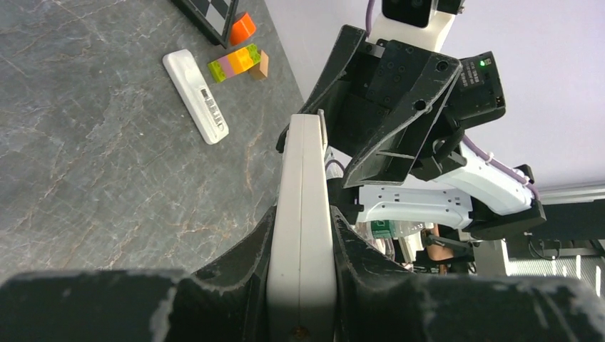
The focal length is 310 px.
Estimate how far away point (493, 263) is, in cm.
98.5
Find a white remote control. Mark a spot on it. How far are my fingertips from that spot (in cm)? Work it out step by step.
Where the fingertips would meet: at (303, 210), depth ≈ 14.9 cm
White remote control: at (179, 63), depth ≈ 40.4 cm
Ahead = object depth − fingertip depth = 40.4 − 14.9 = 25.5 cm
Right of the fingertips ≈ -16.7 cm
Down from the fingertips ≈ -16.2 cm
Straight-line distance = √(ahead² + right² + down²) = √(25.5² + (-16.7)² + (-16.2)²) = 34.5 cm
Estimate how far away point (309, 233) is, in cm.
9.9
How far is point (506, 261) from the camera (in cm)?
94.0
